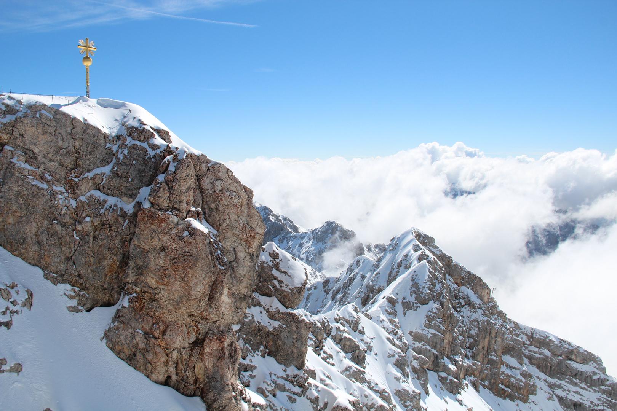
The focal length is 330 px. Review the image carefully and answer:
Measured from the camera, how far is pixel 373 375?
76.8 metres

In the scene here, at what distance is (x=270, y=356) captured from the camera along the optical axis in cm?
4678

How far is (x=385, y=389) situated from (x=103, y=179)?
2782 inches

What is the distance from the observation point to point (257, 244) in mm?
37969

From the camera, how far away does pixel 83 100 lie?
34906 mm

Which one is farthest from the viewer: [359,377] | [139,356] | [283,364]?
[359,377]

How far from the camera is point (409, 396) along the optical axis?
259ft

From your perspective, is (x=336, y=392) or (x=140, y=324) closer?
(x=140, y=324)

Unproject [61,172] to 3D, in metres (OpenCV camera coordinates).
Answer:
(-23.08, -3.07, 30.72)

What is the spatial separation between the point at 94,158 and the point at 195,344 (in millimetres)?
20426

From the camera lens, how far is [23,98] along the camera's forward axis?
30812mm

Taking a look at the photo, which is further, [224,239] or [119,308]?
[224,239]

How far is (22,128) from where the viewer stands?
2945 centimetres

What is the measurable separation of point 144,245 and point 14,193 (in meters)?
11.7

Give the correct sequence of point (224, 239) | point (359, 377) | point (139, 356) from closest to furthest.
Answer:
1. point (139, 356)
2. point (224, 239)
3. point (359, 377)

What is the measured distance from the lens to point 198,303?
3025 cm

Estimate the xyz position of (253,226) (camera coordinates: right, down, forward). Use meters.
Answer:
(-6.22, 2.36, 37.47)

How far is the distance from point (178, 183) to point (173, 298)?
1051 cm

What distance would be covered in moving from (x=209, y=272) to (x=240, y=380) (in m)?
18.0

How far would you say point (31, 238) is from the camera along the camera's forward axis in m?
29.1

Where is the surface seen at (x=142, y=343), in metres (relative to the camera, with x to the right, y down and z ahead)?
(-14.58, 12.14, 28.95)

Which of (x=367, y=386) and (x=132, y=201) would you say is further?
(x=367, y=386)

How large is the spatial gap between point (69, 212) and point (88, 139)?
718cm
